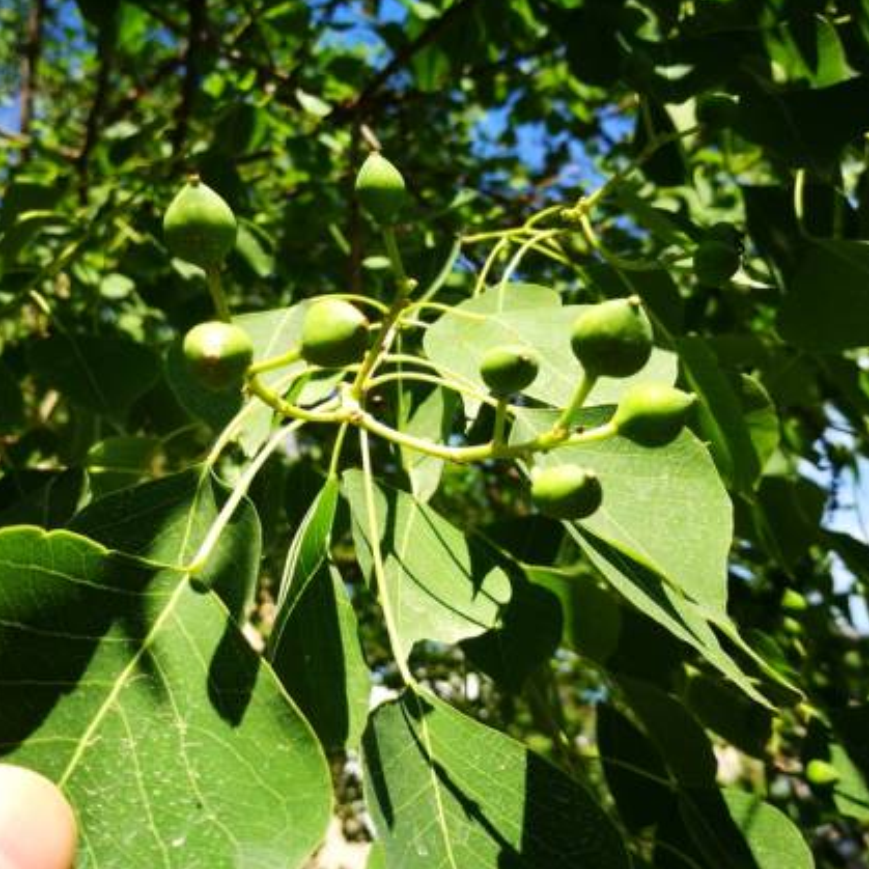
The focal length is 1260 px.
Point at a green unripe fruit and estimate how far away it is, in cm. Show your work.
Pixel: (200, 227)
Edges: (189, 179), (210, 268)
Size in pixels = √((210 − 189)² + (268 − 179)²) = 91 px
Actual size ≈ 1.3 cm
Depth = focal length × actual size / size in pixels = 1260 × 1.3 / 91 = 18.0 cm
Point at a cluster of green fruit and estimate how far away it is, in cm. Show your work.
Pixel: (500, 366)
Edges: (164, 237), (679, 432)
Size in pixels = √((679 − 164)² + (432 − 237)²) = 551 px
Actual size ≈ 7.4 cm
Depth = focal length × actual size / size in pixels = 1260 × 7.4 / 551 = 16.9 cm
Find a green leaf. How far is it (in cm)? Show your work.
Pixel: (320, 633)
Edges: (326, 480), (332, 749)
Size in pixels = √((332 − 326)² + (749 − 480)²) = 269 px
Actual size ≈ 4.2 cm
Depth = focal length × actual size / size in pixels = 1260 × 4.2 / 269 = 19.7 cm
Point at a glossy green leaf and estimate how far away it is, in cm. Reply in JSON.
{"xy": [108, 726], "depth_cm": 16.3}
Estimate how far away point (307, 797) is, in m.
0.163
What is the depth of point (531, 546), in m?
0.283
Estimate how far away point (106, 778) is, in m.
0.160
